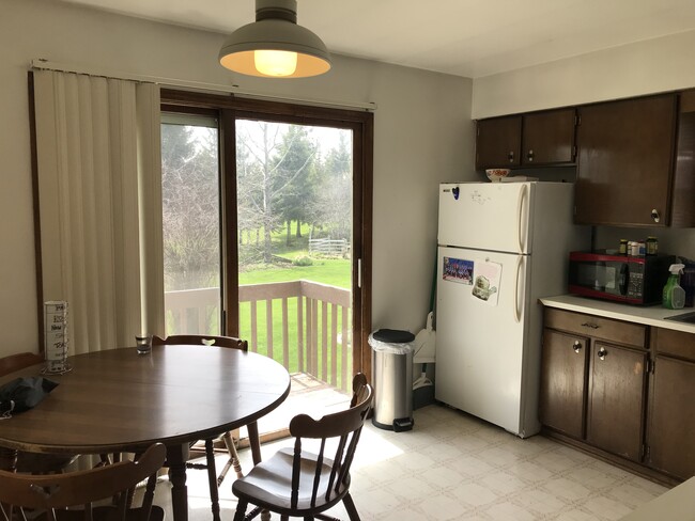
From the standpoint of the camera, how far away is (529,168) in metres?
4.09

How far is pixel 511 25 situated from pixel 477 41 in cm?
32

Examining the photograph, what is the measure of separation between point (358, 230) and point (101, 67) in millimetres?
1843

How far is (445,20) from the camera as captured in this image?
2.83m

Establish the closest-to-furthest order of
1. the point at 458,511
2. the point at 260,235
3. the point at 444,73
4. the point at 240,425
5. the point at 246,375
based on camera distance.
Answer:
the point at 240,425 → the point at 246,375 → the point at 458,511 → the point at 260,235 → the point at 444,73

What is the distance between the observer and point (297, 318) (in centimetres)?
365

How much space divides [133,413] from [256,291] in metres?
1.64

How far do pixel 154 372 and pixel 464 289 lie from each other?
2.25 metres

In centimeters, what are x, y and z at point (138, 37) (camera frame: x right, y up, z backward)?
(-108, 115, -279)

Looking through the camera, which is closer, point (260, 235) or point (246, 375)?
point (246, 375)

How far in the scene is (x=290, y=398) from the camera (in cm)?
368

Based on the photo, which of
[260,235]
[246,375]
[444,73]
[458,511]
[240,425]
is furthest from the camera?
[444,73]

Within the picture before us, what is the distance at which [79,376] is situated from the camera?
2223mm

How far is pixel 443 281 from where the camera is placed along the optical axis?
13.0 ft

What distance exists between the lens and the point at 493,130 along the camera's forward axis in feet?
13.5

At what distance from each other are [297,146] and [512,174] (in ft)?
5.77

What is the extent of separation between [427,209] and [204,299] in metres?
1.77

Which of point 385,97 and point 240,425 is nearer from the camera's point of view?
point 240,425

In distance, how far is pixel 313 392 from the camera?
12.3 ft

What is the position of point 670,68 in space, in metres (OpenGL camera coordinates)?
(1.81, 1.07, -3.03)

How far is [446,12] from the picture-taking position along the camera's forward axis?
8.87ft

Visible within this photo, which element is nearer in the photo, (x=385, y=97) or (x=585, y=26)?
(x=585, y=26)

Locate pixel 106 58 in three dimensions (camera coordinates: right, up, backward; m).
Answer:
(-1.21, 1.02, -2.72)
